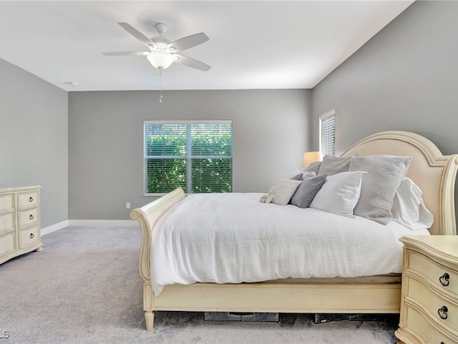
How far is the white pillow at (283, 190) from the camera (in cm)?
240.2
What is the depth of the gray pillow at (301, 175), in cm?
270.1
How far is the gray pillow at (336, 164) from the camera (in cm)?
243.1
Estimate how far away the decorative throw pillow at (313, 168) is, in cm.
293.2
